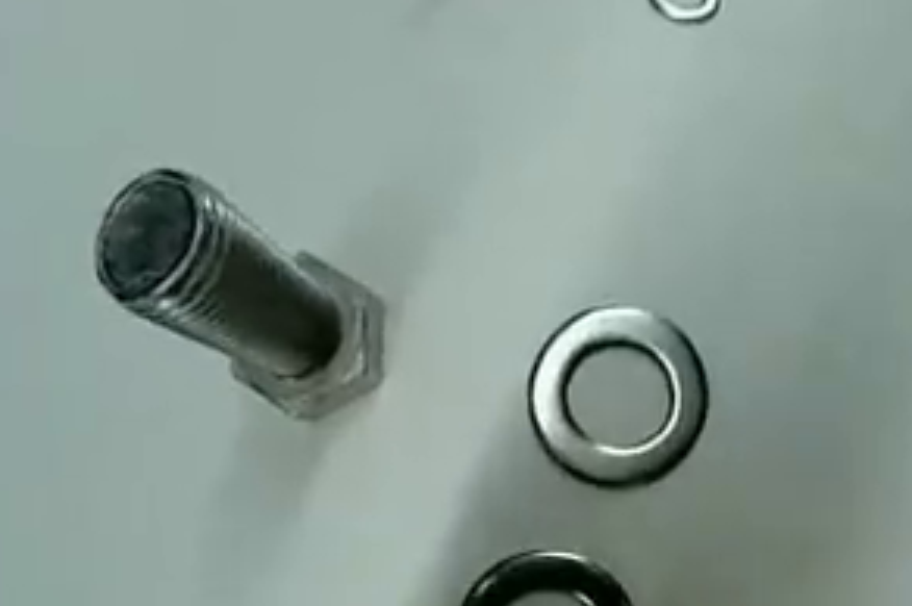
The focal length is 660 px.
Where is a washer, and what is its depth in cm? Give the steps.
Location: (598, 460)
Edges: (529, 396), (707, 396)
Size in the image = 707 − 529 = 178 px
Physical size ≈ 3.7 cm
Distance from the camera = focal length × physical size / size in the image = 660 × 3.7 / 178 = 13.7 cm
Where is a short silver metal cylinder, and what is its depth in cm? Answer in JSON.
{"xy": [179, 257], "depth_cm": 7.1}
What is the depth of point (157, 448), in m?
0.132
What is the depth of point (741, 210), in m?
0.141
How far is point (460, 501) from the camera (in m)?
0.129
